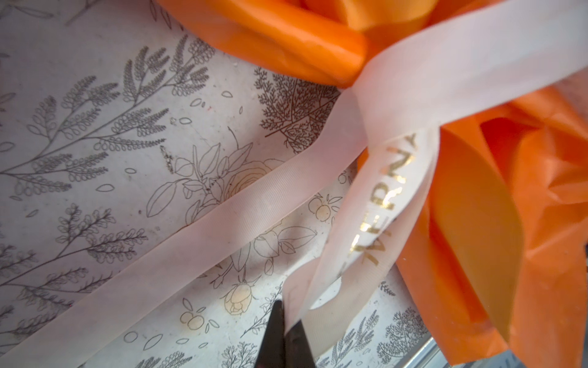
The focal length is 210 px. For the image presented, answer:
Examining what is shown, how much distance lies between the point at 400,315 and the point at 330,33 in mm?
194

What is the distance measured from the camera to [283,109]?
4.62 inches

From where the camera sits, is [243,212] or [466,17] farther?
[243,212]

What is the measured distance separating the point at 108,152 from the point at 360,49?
113 millimetres

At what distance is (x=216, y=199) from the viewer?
0.371 ft

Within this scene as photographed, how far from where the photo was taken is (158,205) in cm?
10.5

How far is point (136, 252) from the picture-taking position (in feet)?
0.34

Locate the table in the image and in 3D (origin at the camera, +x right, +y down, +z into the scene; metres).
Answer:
[95,134], at (-0.087, -0.025, 0.094)

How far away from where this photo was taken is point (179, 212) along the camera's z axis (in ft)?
0.36

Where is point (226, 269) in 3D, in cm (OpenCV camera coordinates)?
(-3.4, 4.2, 12.0)

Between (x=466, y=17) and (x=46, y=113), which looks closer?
(x=466, y=17)

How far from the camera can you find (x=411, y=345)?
0.18 meters

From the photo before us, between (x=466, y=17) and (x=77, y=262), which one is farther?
(x=77, y=262)

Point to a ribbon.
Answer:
(375, 217)

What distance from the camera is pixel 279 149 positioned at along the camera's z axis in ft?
0.39

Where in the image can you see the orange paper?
(477, 204)

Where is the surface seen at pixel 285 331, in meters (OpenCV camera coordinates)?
(0.000, 0.046, 0.074)

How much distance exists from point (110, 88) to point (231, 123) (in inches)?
2.13

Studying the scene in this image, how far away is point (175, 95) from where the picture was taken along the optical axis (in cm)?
10.1
